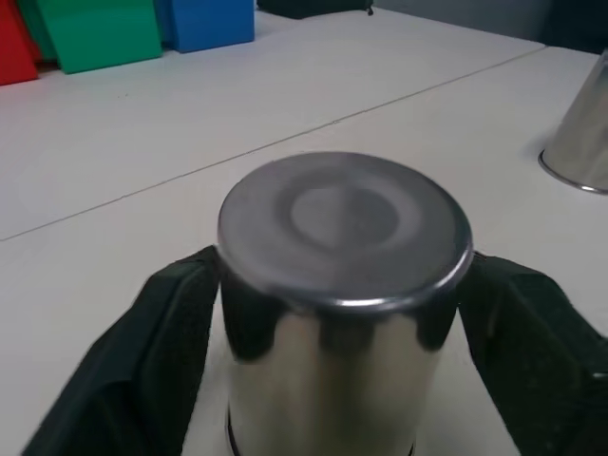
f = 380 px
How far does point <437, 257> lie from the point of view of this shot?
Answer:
around 6.7 cm
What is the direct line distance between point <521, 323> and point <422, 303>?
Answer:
around 2.0 cm
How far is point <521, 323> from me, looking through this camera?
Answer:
around 6.6 cm
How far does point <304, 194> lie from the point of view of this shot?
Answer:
around 8.0 cm
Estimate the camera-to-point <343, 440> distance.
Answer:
around 7.8 cm
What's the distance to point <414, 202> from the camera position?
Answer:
around 7.9 cm
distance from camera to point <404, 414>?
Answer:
around 8.1 cm
